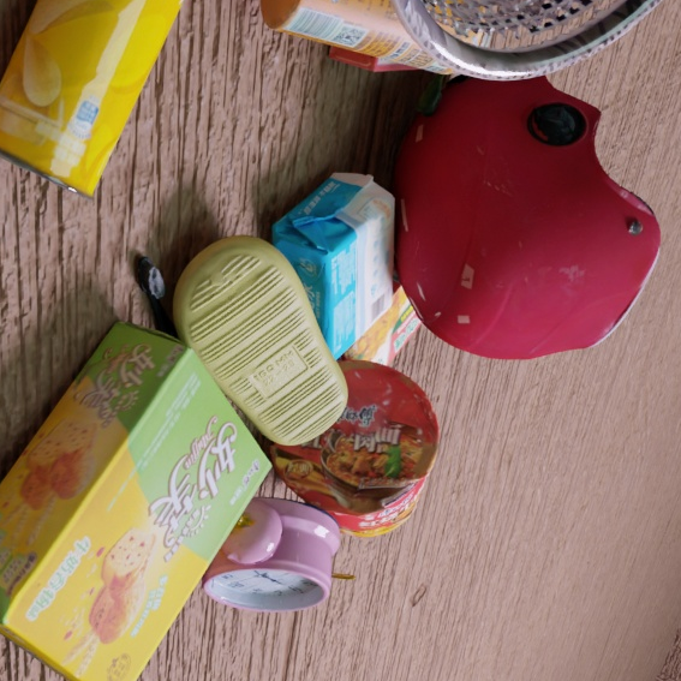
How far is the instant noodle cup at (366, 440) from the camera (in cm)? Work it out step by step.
Opposite edges: (410, 379), (306, 503)
Actual size ≈ 13.9 cm
Size in the image = √((410 - 306)² + (503 - 379)²) = 162 px
Focal length ≈ 1100 px
Depth = focal length · actual size / size in the image = 1100 · 13.9 / 162 = 94.4 cm
